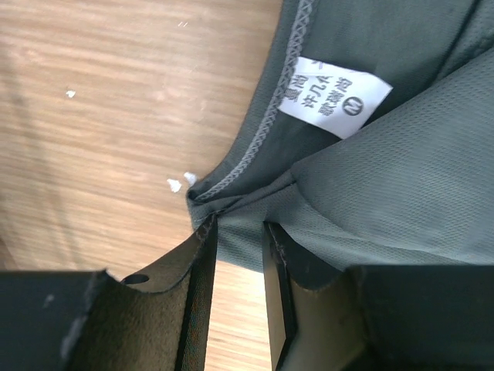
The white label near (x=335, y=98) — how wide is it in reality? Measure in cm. about 2.2 cm
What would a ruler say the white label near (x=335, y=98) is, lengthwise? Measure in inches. about 1.2 in
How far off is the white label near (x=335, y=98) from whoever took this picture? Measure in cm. about 10.5 cm
